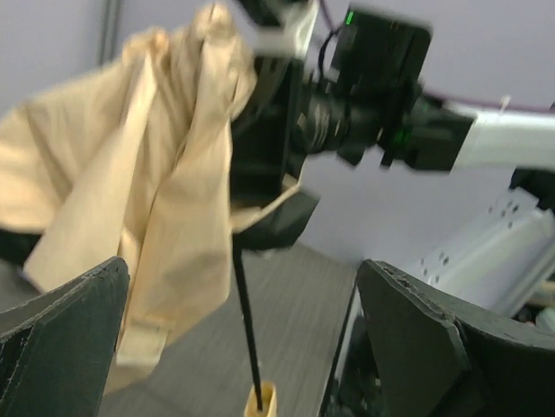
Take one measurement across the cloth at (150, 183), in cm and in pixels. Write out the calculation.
True span: about 15.5 cm
Edge pixels: (32, 281), (240, 110)
Span in pixels = sqrt((240 - 32)^2 + (281 - 110)^2) = 269 px
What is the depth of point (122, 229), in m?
0.21
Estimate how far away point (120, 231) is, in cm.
20.6
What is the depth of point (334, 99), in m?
0.31
